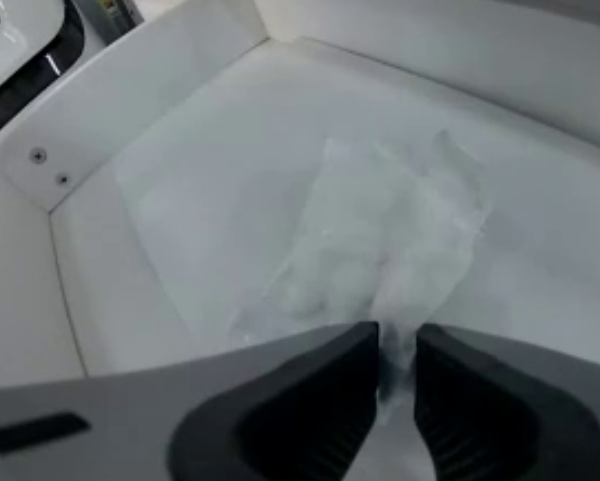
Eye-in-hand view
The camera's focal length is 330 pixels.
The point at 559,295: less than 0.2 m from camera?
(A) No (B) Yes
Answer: (B) Yes
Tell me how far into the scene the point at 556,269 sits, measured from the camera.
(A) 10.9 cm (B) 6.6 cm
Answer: (A) 10.9 cm
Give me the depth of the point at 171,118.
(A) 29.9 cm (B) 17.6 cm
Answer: (A) 29.9 cm
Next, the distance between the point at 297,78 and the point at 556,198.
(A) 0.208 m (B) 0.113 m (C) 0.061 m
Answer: (A) 0.208 m
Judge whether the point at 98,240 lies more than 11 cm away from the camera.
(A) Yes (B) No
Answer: (A) Yes
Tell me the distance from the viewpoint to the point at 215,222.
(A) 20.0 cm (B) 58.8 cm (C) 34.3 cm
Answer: (A) 20.0 cm
